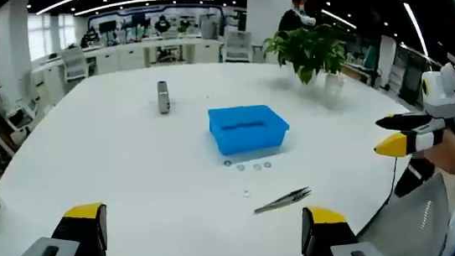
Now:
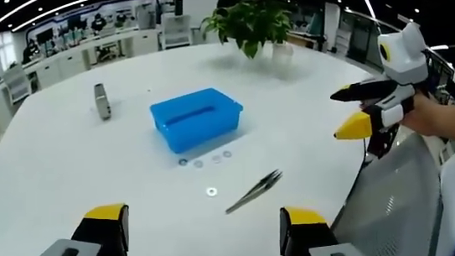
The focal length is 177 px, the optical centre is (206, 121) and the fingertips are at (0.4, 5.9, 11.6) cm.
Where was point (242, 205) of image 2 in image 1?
[270, 209]
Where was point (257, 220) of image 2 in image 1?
[281, 226]
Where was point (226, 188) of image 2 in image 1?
[259, 192]
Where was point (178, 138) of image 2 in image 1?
[228, 143]
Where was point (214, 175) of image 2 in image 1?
[253, 179]
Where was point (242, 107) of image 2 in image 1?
[289, 126]
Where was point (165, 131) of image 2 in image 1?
[218, 135]
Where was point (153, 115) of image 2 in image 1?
[210, 118]
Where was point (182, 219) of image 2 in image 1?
[214, 210]
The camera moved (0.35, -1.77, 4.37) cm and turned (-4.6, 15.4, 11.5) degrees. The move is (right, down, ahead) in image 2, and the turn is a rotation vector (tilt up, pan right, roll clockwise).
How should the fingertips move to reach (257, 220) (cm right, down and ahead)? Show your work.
Match in image 1: (281, 226)
Lens distortion: significant, but it mostly cancels in the depth
With the camera's turn undone = (281, 226) rotated by (4.6, -15.4, -11.5) degrees = (243, 190)
Parallax in y = 190 − 220 = -30 px
Pixels from centre = 190 − 121 = 69 px
Depth = (focal length × move down − pixels from centre × move ahead) / parallax = (177 × (-1.77) − 69 × 4.37) / (-30) = (-313.29 − 301.53) / (-30) = -614.82 / (-30) = 20.5 cm
Right of the camera ≈ 6.9 cm
Down from the camera ≈ 13.3 cm
Offset = (right, down, depth) − fingertips = (6.9, 13.3, 20.5) − (0.4, 5.9, 11.6) = (6.5, 7.4, 8.9) cm
If I closed now, would that point be between the fingertips? no
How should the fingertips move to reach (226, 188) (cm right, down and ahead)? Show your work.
Match in image 1: (259, 192)
Lens distortion: too large to triangulate
Estimated depth ≈ 26.1 cm
Right of the camera ≈ 3.2 cm
Down from the camera ≈ 10.4 cm
Offset = (right, down, depth) − fingertips = (3.2, 10.4, 26.1) − (0.4, 5.9, 11.6) = (2.8, 4.5, 14.5) cm
If I closed now, would that point be between the fingertips? no
